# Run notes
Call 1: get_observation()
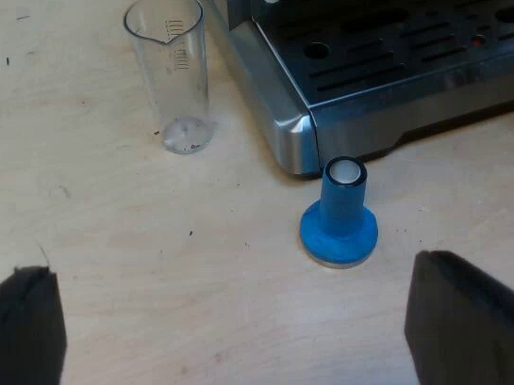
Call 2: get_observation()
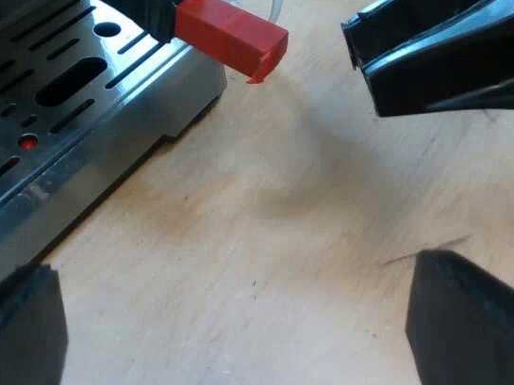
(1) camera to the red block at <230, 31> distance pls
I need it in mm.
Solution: That's 233 millimetres.
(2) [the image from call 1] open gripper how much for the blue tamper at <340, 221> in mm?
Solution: My estimate is 42 millimetres.
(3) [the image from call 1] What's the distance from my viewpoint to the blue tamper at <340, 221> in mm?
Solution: I'd estimate 350 millimetres.
